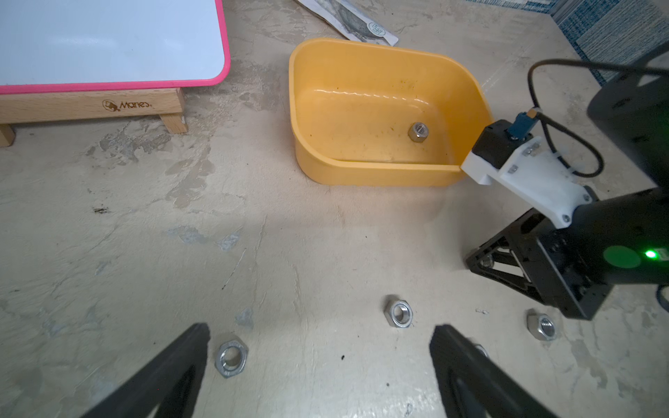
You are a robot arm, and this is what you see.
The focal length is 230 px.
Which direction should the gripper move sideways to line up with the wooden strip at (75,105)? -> Left
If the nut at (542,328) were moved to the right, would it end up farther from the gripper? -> Yes
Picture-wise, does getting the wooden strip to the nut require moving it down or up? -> Down
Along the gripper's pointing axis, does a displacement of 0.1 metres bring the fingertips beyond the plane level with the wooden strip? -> No
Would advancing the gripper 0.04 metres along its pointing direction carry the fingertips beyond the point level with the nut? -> No
